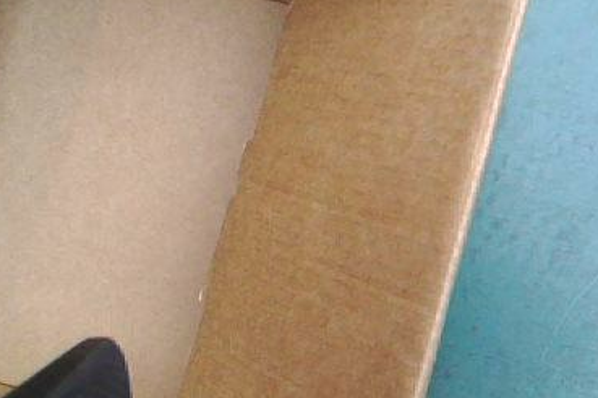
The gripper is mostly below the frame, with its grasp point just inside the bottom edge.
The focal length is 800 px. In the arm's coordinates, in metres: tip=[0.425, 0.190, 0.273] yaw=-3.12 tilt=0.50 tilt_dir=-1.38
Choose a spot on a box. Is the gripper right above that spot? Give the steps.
Box: at (193, 130)
Where the gripper would land: (401, 355)
Gap right in the image: about -0.088 m
Gap up in the image: about 0.078 m
Image right, in the arm's axes = (cos(yaw), sin(yaw)) = (cos(-3.12), sin(-3.12)) = (-1.000, -0.022)
Image up, in the arm's axes = (-sin(yaw), cos(yaw)) = (0.022, -1.000)
Move = gap right * image right + gap up * image up = -0.088 * (-1.000, -0.022) + 0.078 * (0.022, -1.000) = (0.090, -0.076) m
Target = tip + move = (0.425, 0.190) + (0.090, -0.076) = (0.515, 0.114) m
Distance to move = sqrt(0.090^2 + (-0.076)^2) = 0.118 m
Lined up (within 0.02 m)? 0.118 >= 0.02, so no
